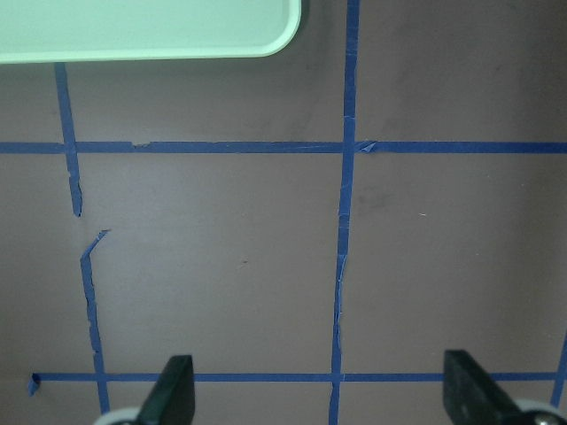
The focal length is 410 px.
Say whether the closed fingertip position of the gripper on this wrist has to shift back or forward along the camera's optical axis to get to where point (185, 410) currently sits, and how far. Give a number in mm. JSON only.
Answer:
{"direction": "back", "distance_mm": 28}

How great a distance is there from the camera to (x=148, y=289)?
39.9cm

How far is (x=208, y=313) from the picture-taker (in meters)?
0.407

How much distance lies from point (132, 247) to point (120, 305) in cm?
6.4

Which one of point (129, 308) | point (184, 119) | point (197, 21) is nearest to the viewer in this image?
point (197, 21)

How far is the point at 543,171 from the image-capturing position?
0.368m

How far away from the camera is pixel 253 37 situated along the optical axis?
1.091 feet

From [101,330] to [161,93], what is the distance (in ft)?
0.794

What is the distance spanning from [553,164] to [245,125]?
0.276 m

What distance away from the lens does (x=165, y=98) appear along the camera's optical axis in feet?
1.141

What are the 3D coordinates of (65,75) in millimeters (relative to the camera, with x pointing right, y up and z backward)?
(-183, 115, -342)

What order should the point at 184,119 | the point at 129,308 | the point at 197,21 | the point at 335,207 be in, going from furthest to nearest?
the point at 129,308 > the point at 335,207 > the point at 184,119 > the point at 197,21

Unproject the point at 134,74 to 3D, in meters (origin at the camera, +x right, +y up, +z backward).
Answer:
(-0.125, 0.116, -0.342)

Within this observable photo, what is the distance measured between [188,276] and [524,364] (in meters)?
0.358

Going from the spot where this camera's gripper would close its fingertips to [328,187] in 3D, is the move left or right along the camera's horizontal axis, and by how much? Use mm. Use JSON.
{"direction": "right", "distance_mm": 27}

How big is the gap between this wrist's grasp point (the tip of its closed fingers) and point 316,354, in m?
0.276

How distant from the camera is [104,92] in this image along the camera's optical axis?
0.346 m

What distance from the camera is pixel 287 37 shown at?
0.320 metres

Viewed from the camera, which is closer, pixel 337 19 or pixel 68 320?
pixel 337 19

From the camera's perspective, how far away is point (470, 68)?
343 mm

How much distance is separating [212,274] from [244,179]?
9.8cm

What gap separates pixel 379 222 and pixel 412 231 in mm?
32

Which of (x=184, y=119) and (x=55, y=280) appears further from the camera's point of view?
(x=55, y=280)

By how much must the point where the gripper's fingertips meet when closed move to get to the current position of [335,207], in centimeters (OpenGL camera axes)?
(3.4, 6.4, -21.6)

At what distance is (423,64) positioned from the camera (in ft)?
1.121

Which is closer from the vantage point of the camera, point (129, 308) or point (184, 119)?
point (184, 119)

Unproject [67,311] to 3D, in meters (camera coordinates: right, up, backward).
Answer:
(-0.214, -0.096, -0.405)
